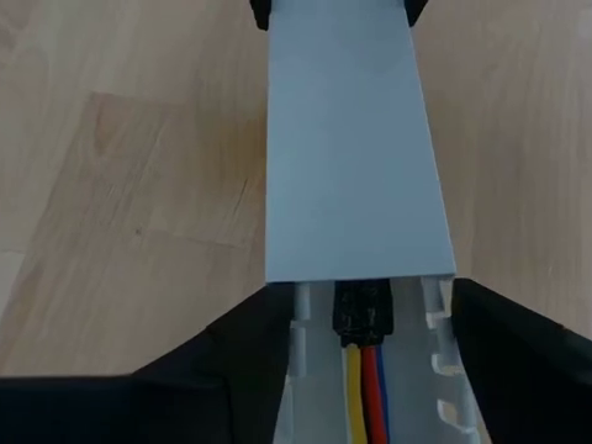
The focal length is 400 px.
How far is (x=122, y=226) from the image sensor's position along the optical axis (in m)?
0.165

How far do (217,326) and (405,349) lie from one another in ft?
0.296

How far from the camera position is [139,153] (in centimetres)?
17.4

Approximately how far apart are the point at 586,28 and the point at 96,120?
0.757ft

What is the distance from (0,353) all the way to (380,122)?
0.157 metres

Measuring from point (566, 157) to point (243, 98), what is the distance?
14.2 centimetres

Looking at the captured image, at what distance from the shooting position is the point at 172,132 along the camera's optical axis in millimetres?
177

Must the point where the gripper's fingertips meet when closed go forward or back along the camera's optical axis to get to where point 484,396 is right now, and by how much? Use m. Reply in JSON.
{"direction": "back", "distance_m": 0.026}

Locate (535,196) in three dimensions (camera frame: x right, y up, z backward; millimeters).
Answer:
(99, 10, -158)

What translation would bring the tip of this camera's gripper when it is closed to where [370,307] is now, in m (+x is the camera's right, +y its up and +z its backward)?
(0.002, -0.006, -0.009)

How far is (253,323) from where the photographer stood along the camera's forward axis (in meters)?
0.076

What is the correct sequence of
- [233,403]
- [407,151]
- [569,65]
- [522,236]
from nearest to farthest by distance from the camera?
[233,403], [407,151], [522,236], [569,65]

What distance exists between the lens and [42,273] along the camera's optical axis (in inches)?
6.35

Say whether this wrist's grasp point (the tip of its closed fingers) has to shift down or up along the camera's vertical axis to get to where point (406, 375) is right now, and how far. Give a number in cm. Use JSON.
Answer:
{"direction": "down", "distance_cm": 3.6}

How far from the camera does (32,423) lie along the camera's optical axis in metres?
0.039

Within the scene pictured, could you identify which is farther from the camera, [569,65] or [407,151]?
[569,65]

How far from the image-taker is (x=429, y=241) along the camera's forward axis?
0.100m

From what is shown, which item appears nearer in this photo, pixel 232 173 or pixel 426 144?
pixel 426 144

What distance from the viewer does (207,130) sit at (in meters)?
0.176

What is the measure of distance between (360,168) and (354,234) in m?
0.021

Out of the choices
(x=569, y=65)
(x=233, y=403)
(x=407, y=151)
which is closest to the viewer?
(x=233, y=403)

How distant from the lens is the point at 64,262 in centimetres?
16.2

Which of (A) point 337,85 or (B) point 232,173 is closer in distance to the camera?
(A) point 337,85

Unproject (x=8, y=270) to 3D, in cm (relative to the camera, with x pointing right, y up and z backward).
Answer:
(-11.0, -1.9, -16.3)

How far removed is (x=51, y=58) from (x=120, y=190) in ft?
0.253

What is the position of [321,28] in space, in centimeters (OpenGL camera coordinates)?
(0.9, 6.7, -14.0)

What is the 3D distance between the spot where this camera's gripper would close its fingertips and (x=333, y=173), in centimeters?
3.4
